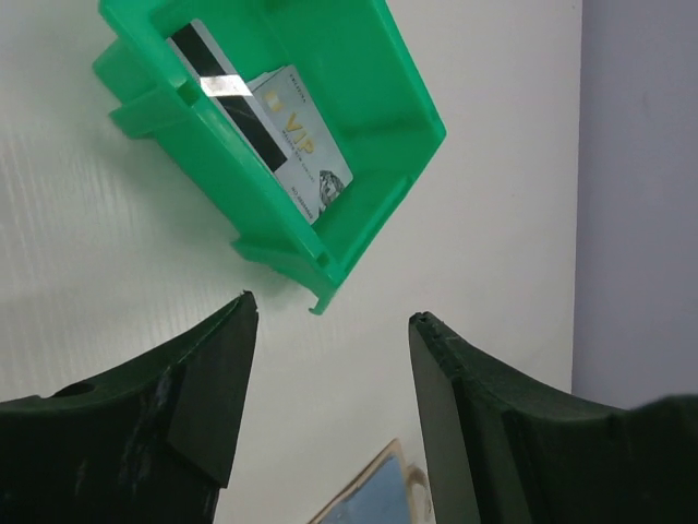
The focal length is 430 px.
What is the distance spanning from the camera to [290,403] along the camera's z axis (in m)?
0.29

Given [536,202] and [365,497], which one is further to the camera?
[536,202]

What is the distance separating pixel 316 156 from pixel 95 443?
240 mm

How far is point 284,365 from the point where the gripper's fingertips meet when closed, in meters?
0.15

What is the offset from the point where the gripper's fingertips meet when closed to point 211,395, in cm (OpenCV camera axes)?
(-2.9, 1.3, -4.3)

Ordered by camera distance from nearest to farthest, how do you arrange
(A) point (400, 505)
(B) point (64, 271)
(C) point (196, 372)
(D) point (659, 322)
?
1. (C) point (196, 372)
2. (B) point (64, 271)
3. (A) point (400, 505)
4. (D) point (659, 322)

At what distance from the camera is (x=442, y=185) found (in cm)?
38.5

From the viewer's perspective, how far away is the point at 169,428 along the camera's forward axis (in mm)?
82

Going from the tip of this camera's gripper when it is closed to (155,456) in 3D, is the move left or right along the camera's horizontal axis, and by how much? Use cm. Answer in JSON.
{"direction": "left", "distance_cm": 2.9}

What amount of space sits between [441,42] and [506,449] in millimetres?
376

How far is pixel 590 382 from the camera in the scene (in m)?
0.69

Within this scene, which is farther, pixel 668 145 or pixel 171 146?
pixel 668 145

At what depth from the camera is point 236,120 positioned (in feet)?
0.76

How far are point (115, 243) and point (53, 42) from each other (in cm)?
9.0

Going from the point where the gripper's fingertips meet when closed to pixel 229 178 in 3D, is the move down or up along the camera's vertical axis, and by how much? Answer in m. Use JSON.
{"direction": "up", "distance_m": 0.060}

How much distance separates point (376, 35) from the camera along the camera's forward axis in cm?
21.9

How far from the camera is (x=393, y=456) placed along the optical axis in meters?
0.38

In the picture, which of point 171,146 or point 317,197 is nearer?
point 171,146

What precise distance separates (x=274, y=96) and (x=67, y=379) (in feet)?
0.61

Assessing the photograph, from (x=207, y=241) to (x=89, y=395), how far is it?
0.562 ft

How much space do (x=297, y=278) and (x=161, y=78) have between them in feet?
0.43

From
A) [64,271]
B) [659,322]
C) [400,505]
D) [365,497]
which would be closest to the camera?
[64,271]

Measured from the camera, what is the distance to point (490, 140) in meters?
0.43

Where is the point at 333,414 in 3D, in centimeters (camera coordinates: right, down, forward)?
(-1.4, 11.1, 32.2)

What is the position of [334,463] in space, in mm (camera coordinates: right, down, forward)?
(-14, 151, 329)

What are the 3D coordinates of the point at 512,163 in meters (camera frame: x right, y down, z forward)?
(0.176, -0.115, 0.469)

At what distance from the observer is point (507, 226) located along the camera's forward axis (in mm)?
478
